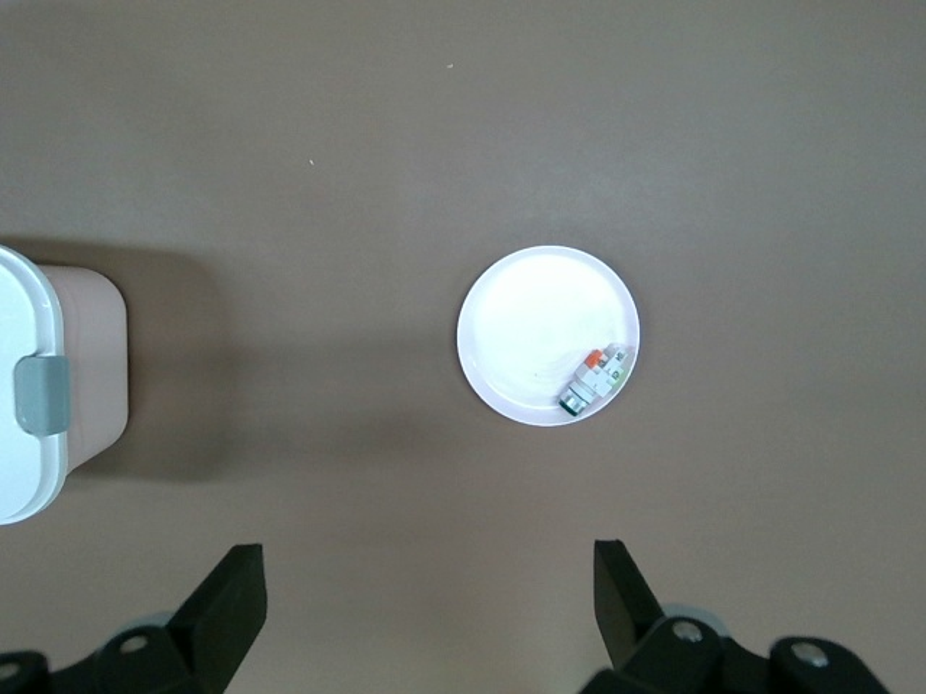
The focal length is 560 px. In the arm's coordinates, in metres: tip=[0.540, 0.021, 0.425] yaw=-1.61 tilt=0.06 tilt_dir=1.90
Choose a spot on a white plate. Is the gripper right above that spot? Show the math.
White plate: pixel (547, 307)
Where the gripper would land: (474, 351)
Error right in the picture ≈ 0.076 m
Error up in the picture ≈ 0.045 m
Picture right, in the arm's axes = (cos(yaw), sin(yaw)) = (cos(-1.61), sin(-1.61)) = (-0.039, -0.999)
Picture up, in the arm's axes = (-sin(yaw), cos(yaw)) = (0.999, -0.039)
Move = error right × picture right + error up × picture up = 0.076 × (-0.039, -0.999) + 0.045 × (0.999, -0.039) = (0.042, -0.078) m
New position = tip + move = (0.540, 0.021) + (0.042, -0.078) = (0.582, -0.057) m
Length of the move = √(0.042² + (-0.078)²) = 0.089 m
Lined up (within 0.02 m)? 0.089 ≥ 0.02, so no
